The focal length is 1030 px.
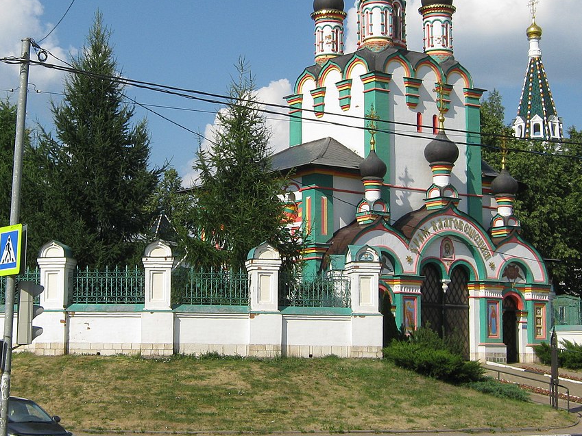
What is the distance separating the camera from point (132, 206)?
2983 centimetres

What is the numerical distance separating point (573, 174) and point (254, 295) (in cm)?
3146

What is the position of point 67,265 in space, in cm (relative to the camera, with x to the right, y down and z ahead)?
(-531, 115, 2435)

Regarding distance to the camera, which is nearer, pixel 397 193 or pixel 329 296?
pixel 329 296

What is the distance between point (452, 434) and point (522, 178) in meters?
31.8

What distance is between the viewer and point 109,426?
2060cm

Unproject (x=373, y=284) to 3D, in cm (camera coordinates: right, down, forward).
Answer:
(212, 170, 2703)

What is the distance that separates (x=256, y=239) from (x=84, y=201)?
207 inches

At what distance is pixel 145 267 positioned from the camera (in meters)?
24.7

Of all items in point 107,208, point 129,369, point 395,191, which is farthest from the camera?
point 395,191

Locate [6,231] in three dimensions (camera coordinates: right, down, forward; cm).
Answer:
(-420, 20, 1501)

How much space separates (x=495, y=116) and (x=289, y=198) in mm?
34468

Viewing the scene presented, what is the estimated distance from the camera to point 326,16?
42.5 meters

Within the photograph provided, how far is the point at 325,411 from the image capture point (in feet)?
73.9

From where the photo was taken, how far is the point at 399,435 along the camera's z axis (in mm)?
21137

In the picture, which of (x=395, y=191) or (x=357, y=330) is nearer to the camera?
(x=357, y=330)

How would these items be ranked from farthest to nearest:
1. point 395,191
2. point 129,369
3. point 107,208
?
point 395,191 > point 107,208 > point 129,369

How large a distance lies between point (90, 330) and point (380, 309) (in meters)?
10.3

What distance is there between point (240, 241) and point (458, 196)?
1181 centimetres

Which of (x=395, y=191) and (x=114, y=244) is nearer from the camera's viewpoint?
(x=114, y=244)

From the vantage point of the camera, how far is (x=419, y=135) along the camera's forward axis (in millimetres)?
38325

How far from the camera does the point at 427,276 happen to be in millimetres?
35548

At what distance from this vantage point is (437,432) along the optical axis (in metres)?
21.9
